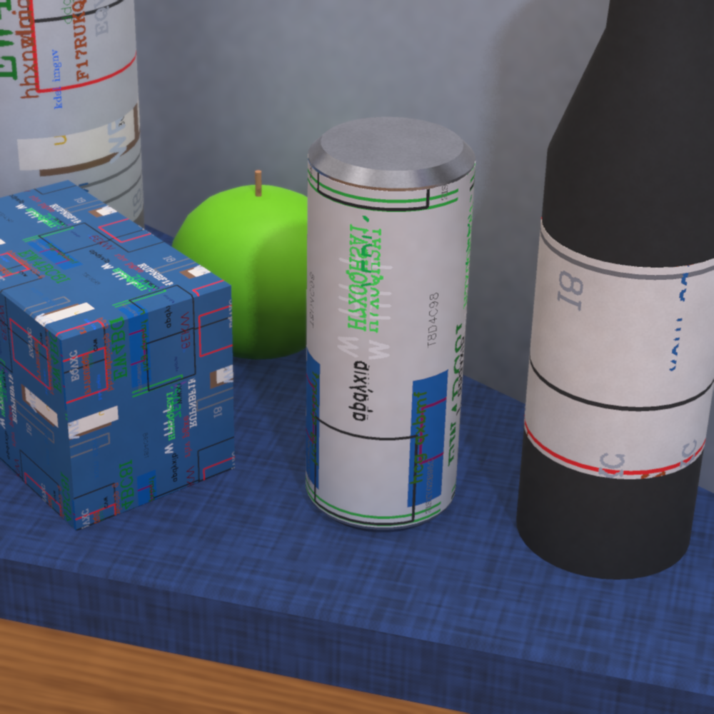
**Is the point at [467, 370] farther from the camera than the box @ [108, 358], or is it the other way around? Reply in plain English.**
The point at [467, 370], by depth.

**Depth reading at the point at [164, 275] (millimetres)? Reply in plain English.**
I'd estimate 556 mm.

**How far is the point at [467, 370] away from the box @ [108, 358] (millimetres)? Reply in plain English.**
About 173 mm apart.

**How much distance lies between the point at [468, 195] and the can @ [385, 319], point to point (millimetres)? Reply in plain English.**
Just about 47 mm.

